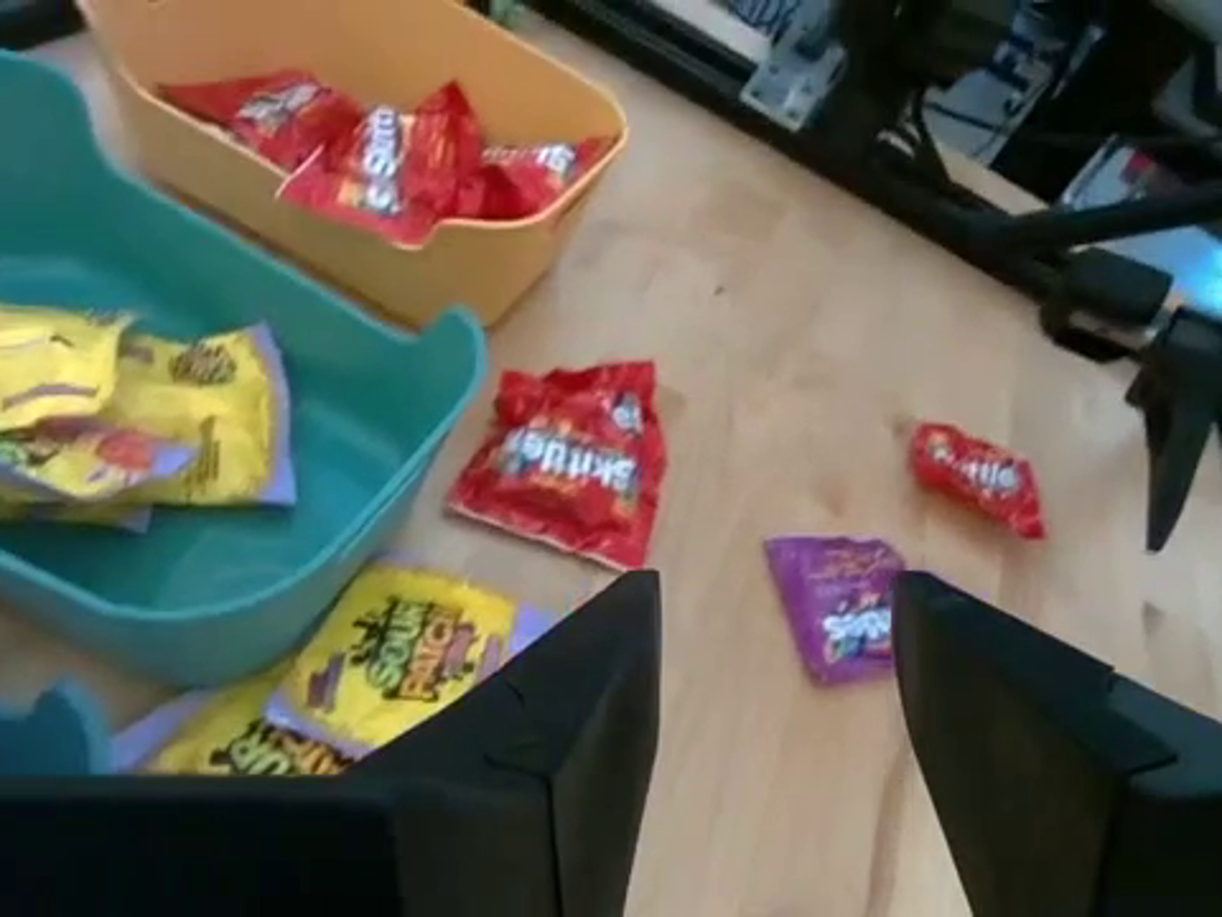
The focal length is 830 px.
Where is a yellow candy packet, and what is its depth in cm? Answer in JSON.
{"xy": [411, 640], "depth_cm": 27.7}
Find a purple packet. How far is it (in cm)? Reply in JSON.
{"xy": [836, 571], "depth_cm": 37.8}
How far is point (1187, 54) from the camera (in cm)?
91.5
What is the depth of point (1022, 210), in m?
0.71
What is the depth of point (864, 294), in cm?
54.5
